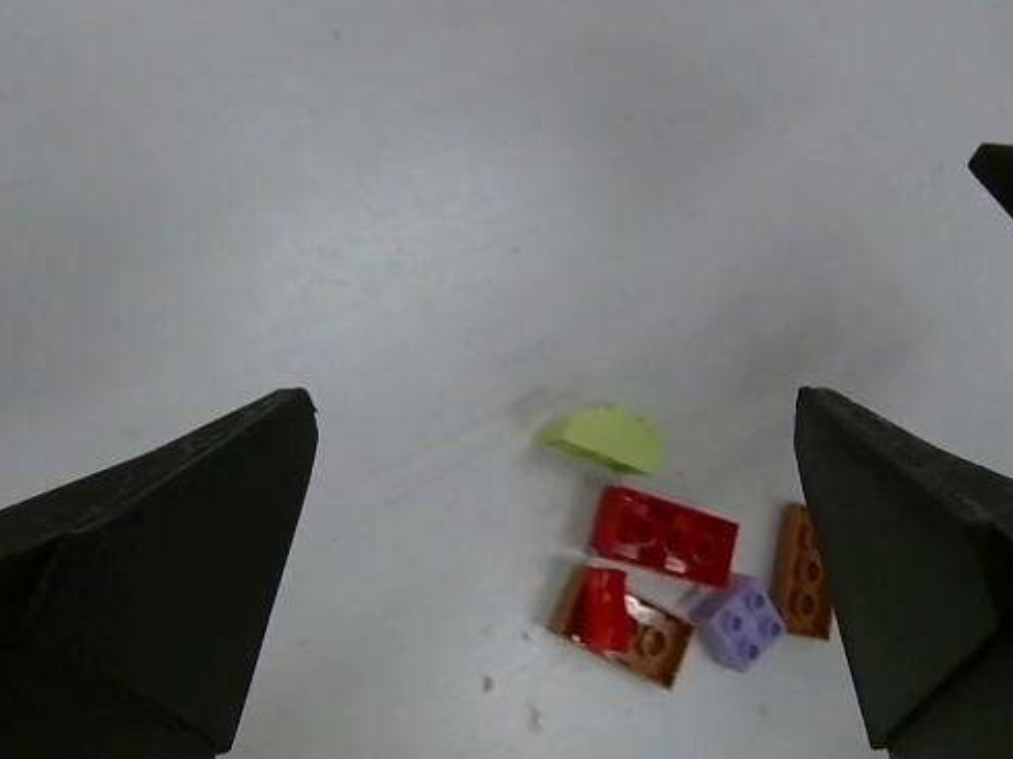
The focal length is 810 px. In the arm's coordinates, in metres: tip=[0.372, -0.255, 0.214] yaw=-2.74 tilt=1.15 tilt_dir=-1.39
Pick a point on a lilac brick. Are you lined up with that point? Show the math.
Lilac brick: pixel (737, 621)
Spot straight below the gripper: (354, 451)
Gap right in the picture ≈ 0.174 m
Gap up in the picture ≈ -0.076 m
Picture right, in the arm's axes = (cos(yaw), sin(yaw)) = (cos(-2.74), sin(-2.74)) = (-0.920, -0.391)
Picture up, in the arm's axes = (-sin(yaw), cos(yaw)) = (0.391, -0.920)
Move = gap right × picture right + gap up × picture up = 0.174 × (-0.920, -0.391) + (-0.076) × (0.391, -0.920) = (-0.190, 0.002) m
Goal = tip + move = (0.372, -0.255) + (-0.190, 0.002) = (0.182, -0.253) m
Distance to move = √((-0.190)² + 0.002²) = 0.190 m
Lined up (within 0.02 m)? 0.190 ≥ 0.02, so no
